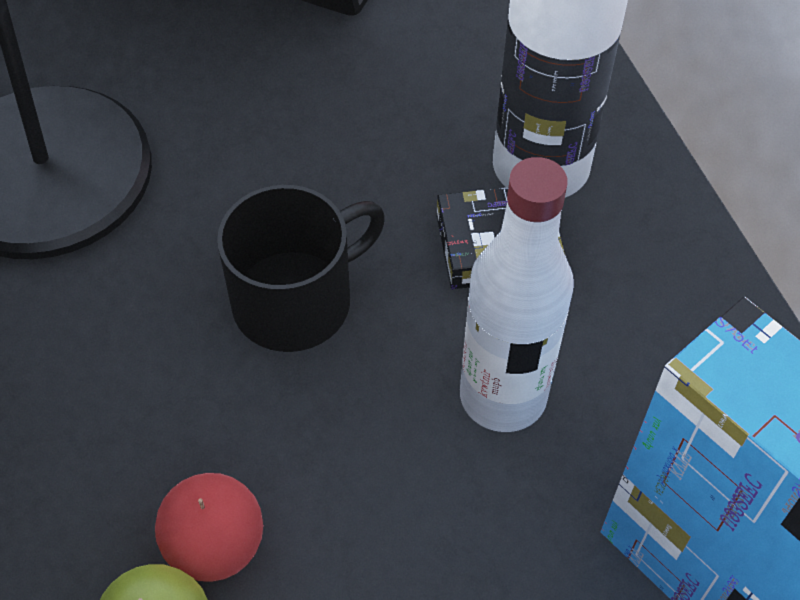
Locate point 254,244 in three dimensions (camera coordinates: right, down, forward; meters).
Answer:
(-0.103, -0.039, 0.839)

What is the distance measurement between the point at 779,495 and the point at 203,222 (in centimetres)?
48.3

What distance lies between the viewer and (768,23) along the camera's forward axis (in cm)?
128.3

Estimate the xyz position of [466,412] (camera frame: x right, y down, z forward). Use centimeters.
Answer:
(4.5, 7.6, 79.8)

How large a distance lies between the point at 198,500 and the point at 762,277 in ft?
1.44

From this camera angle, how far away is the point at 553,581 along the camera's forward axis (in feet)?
2.41

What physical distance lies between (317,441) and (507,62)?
0.947 ft

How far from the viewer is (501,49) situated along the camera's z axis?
3.220 ft

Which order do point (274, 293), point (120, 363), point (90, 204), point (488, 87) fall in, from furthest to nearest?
point (488, 87) > point (90, 204) > point (120, 363) > point (274, 293)

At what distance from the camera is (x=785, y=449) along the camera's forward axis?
0.55 metres

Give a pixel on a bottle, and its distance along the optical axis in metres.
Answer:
(518,304), 0.666 metres

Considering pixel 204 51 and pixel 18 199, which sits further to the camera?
pixel 204 51

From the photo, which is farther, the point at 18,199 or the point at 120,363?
the point at 18,199

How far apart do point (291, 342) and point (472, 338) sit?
15.0 centimetres

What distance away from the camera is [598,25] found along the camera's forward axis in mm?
748

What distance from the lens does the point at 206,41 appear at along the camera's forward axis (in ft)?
3.23

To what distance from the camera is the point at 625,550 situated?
73.7cm

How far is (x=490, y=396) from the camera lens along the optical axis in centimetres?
75.4
